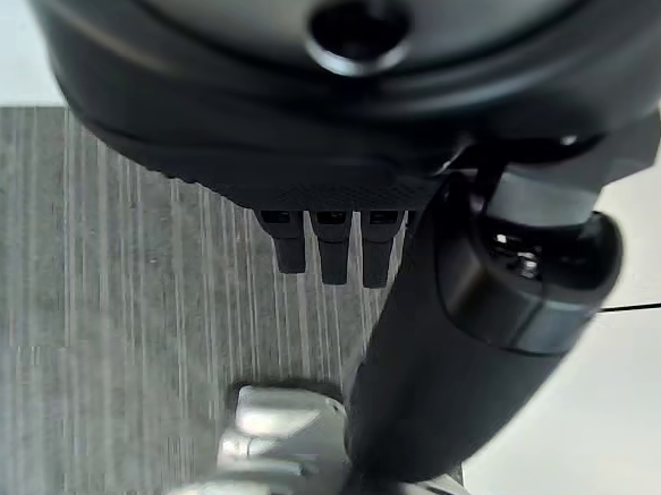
1. If I'm looking through this camera, how far away is the spot at (x=180, y=259)?
Approx. 57 centimetres.
2. Please verify whether the lens is less than 9 centimetres from the spot at (x=151, y=41). Yes or no?
Yes.
3. Give me the depth of the spot at (x=602, y=322).
Approx. 29 centimetres.
4. Say whether the spot at (x=221, y=332) is located less than 80 centimetres from the camera that shot this. Yes or no?
Yes.
5. What's the camera's distance to the spot at (x=433, y=54)?
Approx. 5 centimetres.
6. The spot at (x=569, y=387) is how far from the camera?
Approx. 33 centimetres.
